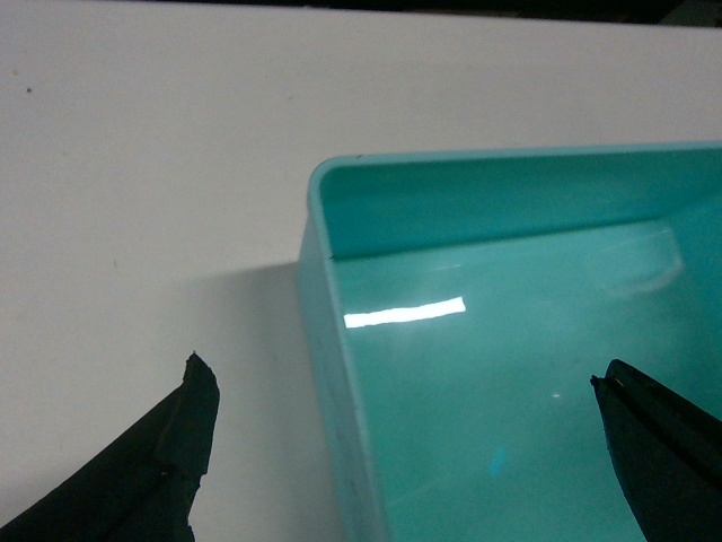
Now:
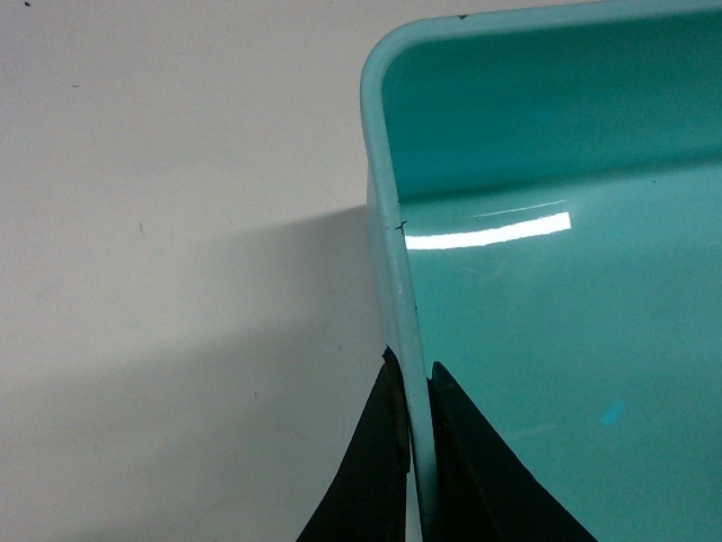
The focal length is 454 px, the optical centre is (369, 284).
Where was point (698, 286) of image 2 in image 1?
[520, 323]
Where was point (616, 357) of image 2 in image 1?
[470, 371]
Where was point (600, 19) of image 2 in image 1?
[442, 161]
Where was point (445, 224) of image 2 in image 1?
[353, 274]
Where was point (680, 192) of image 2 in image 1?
[506, 261]
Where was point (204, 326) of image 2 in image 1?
[165, 346]
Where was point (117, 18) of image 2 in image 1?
[106, 108]
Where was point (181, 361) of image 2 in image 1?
[144, 374]
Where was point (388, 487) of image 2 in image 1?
on the gripper
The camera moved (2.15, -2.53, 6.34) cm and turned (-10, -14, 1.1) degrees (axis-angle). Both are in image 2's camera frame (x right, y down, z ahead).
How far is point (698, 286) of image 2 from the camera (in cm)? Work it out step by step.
Match in image 1: (520, 323)
Lens distortion: small
Corrected for the turn = (520, 323) rotated by (10, 14, -1.1) degrees = (658, 239)
Shift in y = 239 - 286 = -47 px
Pixels from centre = 239 - 284 = -45 px
Depth = (focal length * move down - pixels from centre * move ahead) / shift = (454 * (-2.53) - (-45) * 6.34) / (-47) = (-1148.62 - (-285.3)) / (-47) = -863.32 / (-47) = 18.4 cm
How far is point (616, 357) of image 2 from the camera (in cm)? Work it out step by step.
Match in image 1: (470, 371)
Lens distortion: small
Corrected for the turn = (470, 371) rotated by (10, 14, -1.1) degrees = (594, 291)
Shift in y = 291 - 357 = -66 px
Pixels from centre = 291 - 284 = 7 px
Depth = (focal length * move down - pixels from centre * move ahead) / shift = (454 * (-2.53) - 7 * 6.34) / (-66) = (-1148.62 - 44.38) / (-66) = -1193 / (-66) = 18.1 cm
